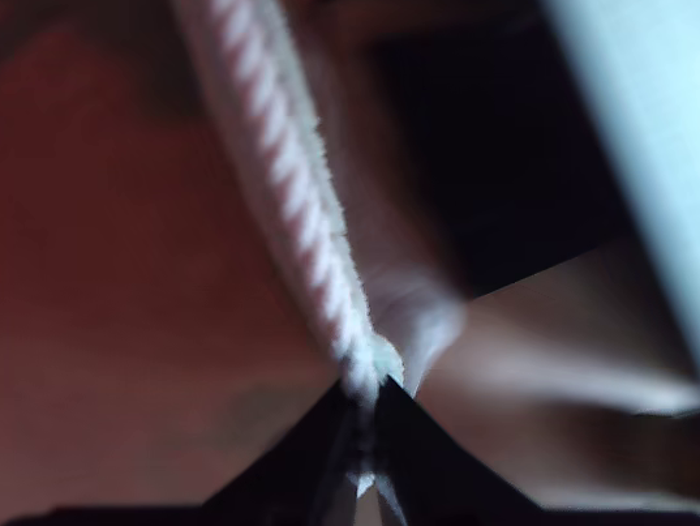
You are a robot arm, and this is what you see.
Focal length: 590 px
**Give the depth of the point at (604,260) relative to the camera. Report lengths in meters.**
0.491m

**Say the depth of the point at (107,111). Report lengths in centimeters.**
31.3cm

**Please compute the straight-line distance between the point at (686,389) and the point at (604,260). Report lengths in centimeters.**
13.2cm

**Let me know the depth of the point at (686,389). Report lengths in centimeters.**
49.9cm

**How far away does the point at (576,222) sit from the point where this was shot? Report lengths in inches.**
18.8in

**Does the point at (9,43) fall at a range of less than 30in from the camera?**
Yes

